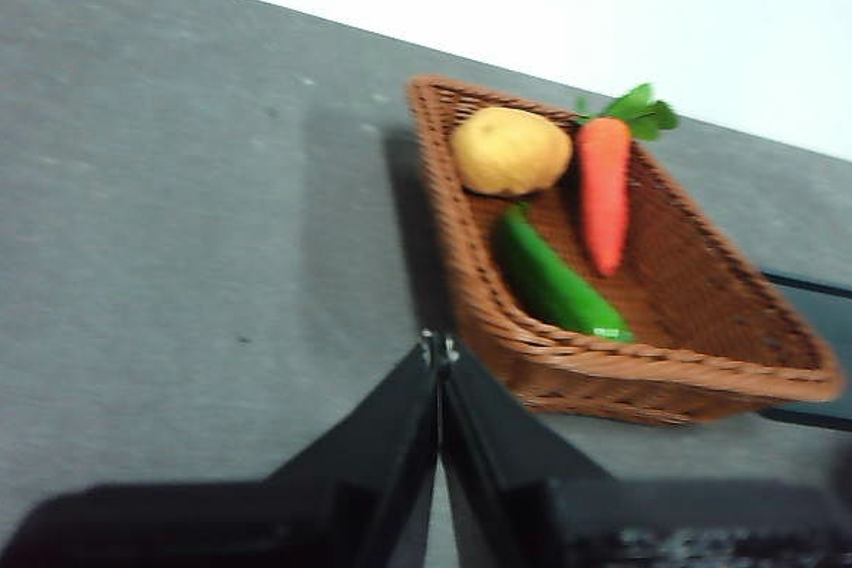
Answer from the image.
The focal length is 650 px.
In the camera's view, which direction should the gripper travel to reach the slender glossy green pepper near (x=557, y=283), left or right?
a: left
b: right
b
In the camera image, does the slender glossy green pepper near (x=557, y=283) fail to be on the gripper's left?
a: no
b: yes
b
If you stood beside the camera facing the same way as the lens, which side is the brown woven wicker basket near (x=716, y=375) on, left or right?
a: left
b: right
b
